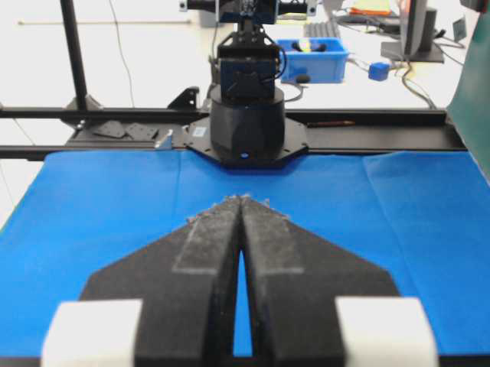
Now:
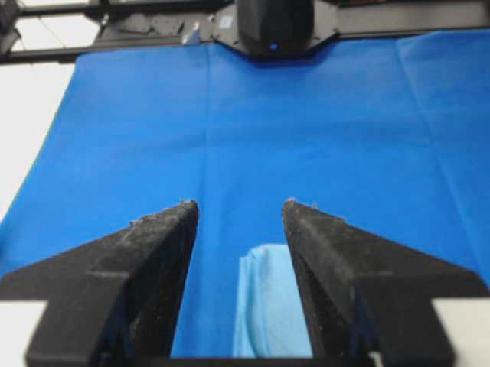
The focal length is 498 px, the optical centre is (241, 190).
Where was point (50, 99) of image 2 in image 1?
[12, 192]
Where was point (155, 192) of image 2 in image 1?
hidden
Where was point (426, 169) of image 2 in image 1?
hidden
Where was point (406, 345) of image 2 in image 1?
on the gripper
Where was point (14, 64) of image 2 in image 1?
out of view
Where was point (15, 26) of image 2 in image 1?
out of view
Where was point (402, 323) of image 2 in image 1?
on the gripper
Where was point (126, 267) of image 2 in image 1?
on the gripper
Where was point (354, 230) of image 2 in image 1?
on the gripper
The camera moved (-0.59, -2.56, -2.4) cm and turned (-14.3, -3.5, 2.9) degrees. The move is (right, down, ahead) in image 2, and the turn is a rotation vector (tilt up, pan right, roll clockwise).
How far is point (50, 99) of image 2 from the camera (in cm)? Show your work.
Match in image 1: (12, 192)
Lens distortion: small
Without the rotation = (12, 192) rotated by (14.3, 3.5, -2.9) degrees = (40, 78)
Shift in y = 78 - 99 = -21 px
Pixels from centre = 78 - 190 = -112 px
Depth = (focal length * move down - pixels from centre * move ahead) / shift = (498 * (-2.56) - (-112) * (-2.4)) / (-21) = (-1274.88 - 268.8) / (-21) = -1543.68 / (-21) = 73.5 cm
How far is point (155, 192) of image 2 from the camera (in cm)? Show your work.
Match in image 1: hidden, so can't triangulate
Depth by eye: about 57.9 cm
